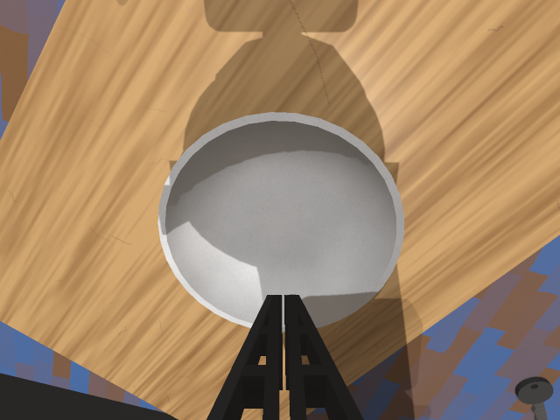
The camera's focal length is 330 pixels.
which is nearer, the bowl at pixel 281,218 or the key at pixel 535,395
bowl
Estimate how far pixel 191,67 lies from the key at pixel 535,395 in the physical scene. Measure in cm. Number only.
25.7
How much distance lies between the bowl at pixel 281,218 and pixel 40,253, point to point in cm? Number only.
13.0
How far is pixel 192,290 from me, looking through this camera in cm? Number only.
14.9
